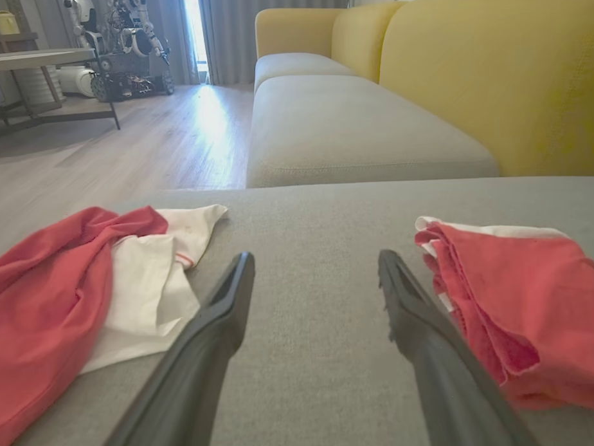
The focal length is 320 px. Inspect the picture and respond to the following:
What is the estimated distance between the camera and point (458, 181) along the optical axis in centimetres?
46.8

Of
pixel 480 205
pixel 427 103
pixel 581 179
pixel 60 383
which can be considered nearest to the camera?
pixel 60 383

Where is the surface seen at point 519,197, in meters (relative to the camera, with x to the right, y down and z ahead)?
(0.303, -0.035, 0.407)

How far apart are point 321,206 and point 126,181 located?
4.156 feet

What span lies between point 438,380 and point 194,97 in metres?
3.264

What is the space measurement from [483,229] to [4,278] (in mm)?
379

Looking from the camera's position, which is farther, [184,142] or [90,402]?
[184,142]

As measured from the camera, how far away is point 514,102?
674mm

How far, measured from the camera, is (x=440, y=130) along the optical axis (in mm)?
779

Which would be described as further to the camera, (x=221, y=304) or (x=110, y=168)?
(x=110, y=168)

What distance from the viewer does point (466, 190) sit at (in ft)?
1.435

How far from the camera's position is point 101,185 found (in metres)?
1.372

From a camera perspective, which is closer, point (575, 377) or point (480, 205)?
point (575, 377)

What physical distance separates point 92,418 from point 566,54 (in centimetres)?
85.6

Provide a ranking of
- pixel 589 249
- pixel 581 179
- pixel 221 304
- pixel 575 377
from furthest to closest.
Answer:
pixel 581 179 > pixel 589 249 > pixel 575 377 > pixel 221 304

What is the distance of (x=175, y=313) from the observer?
24.5cm

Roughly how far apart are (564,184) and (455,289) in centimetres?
40.8

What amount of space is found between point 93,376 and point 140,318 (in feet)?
0.161

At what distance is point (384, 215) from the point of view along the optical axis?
1.245 ft

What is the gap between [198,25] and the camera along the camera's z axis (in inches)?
130.55

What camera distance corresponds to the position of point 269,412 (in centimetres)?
19.5

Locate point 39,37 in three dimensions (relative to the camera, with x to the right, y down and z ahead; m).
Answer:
(-2.380, -1.716, 2.957)

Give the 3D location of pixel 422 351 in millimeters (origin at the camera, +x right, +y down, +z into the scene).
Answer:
(30, 31, 72)
